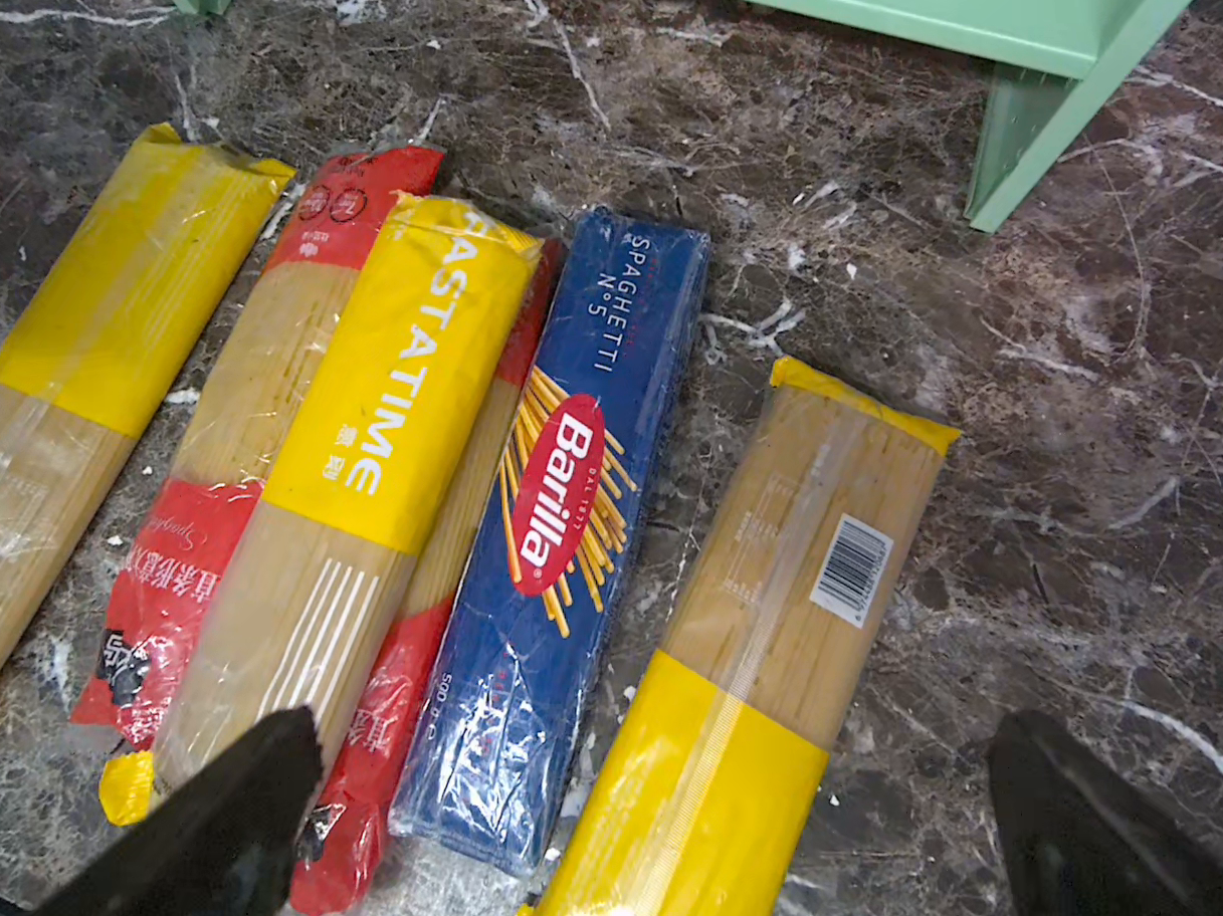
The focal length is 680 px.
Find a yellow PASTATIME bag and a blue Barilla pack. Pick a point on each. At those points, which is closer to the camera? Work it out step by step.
Yellow PASTATIME bag: at (31, 450), depth ≈ 31.8 cm
Blue Barilla pack: at (480, 793), depth ≈ 25.8 cm
Depths: 25.8 < 31.8
Answer: blue Barilla pack
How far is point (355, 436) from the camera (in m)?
0.281
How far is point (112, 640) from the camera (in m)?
0.289
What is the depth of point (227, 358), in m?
0.331
